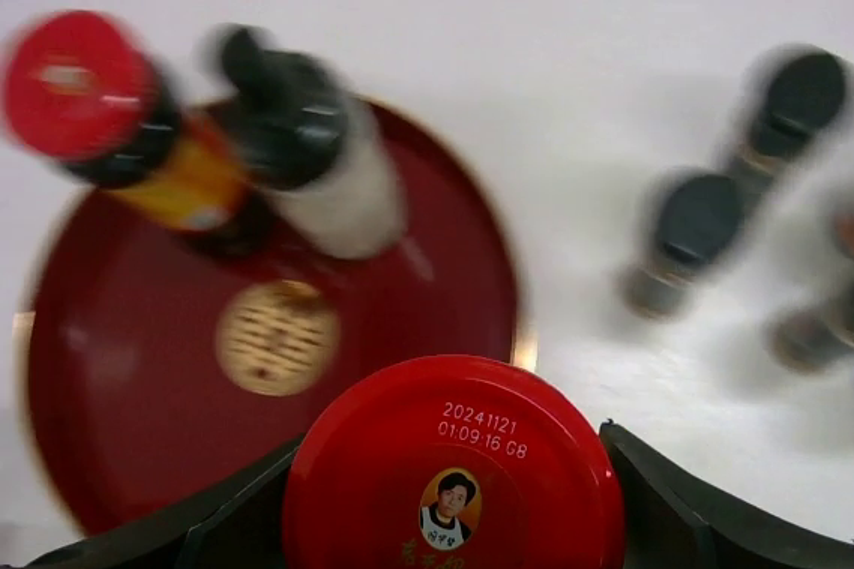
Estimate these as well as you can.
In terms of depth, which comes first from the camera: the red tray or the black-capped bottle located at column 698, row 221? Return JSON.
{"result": "black-capped bottle"}
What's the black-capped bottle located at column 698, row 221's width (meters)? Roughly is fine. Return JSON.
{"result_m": 0.03}
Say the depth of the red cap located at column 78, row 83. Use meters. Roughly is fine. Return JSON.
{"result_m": 0.24}
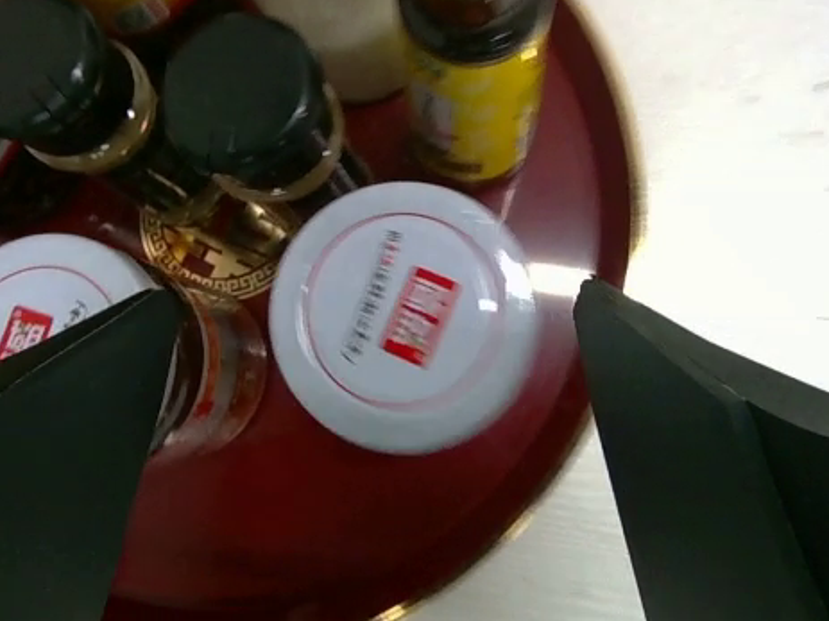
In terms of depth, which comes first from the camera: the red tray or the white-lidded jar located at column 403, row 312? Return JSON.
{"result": "white-lidded jar"}
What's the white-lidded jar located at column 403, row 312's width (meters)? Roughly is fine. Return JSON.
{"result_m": 0.06}
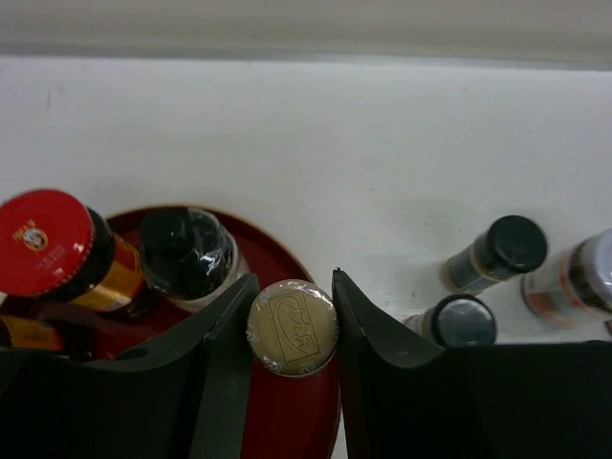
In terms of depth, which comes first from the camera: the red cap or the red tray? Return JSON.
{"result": "red cap"}
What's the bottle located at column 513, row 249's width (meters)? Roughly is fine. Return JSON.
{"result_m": 0.04}
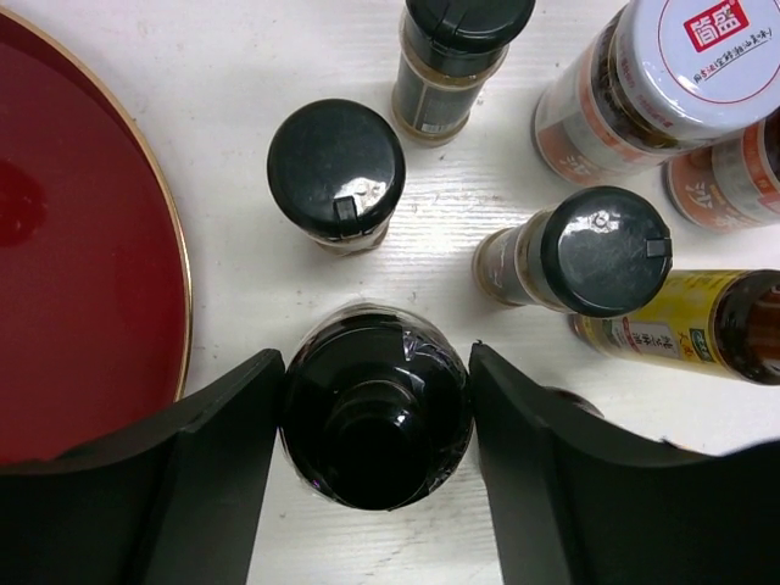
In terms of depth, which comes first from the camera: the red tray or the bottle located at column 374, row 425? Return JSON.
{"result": "bottle"}
